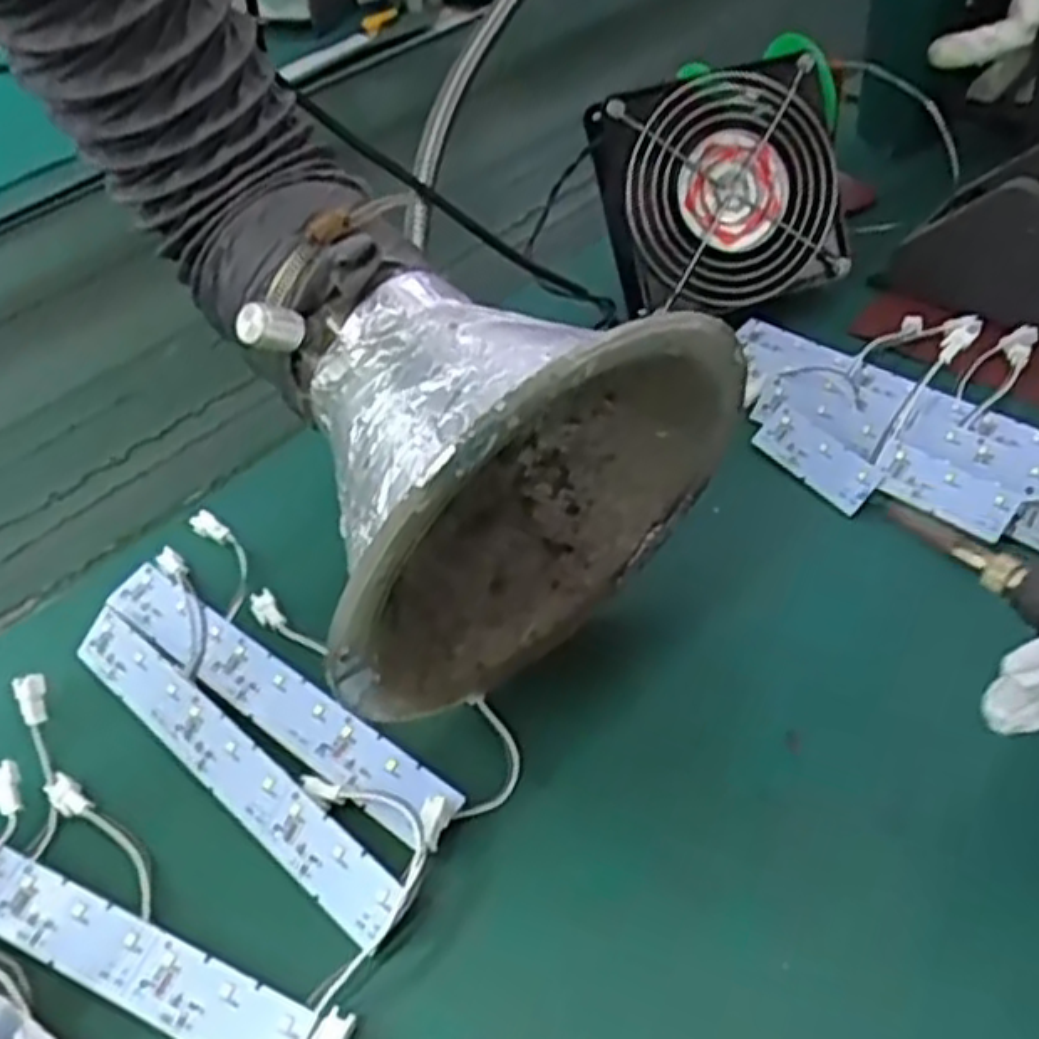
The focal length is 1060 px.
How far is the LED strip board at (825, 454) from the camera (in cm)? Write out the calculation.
Edges: (765, 418), (869, 497)
Real span ≈ 6.1 cm
Span in pixels = √((869 - 765)² + (497 - 418)²) = 131 px
Distance from the camera = focal length × real span / span in pixels = 1060 × 6.1 / 131 = 49.4 cm
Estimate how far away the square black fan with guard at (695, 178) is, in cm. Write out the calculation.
Edges: (695, 77), (749, 309)
Real span ≈ 13.0 cm
Span in pixels = √((749 - 695)² + (309 - 77)²) = 238 px
Distance from the camera = focal length × real span / span in pixels = 1060 × 13.0 / 238 = 57.9 cm
